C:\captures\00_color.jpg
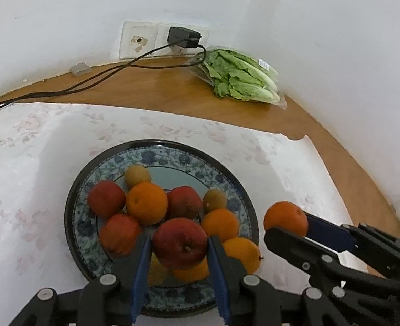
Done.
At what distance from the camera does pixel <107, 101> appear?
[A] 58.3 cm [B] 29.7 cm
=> B
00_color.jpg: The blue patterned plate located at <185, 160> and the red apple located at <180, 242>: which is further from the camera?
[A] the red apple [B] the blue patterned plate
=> B
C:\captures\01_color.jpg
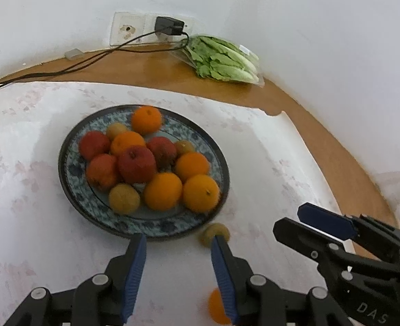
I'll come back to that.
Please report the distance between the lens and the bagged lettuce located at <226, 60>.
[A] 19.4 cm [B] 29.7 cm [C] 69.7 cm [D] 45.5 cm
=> D
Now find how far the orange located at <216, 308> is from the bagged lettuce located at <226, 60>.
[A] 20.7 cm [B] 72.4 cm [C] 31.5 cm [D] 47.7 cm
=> D
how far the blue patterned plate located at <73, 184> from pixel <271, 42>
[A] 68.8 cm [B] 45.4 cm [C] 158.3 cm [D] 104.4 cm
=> A
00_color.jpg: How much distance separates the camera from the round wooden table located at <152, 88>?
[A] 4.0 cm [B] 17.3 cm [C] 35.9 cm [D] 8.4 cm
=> C
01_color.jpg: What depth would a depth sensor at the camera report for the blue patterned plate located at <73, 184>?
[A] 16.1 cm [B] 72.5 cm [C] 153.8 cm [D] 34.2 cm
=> A
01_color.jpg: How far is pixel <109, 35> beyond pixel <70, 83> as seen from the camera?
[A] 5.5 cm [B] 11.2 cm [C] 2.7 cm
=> B
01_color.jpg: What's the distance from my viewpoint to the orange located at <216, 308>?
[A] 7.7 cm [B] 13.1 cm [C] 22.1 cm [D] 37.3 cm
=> B
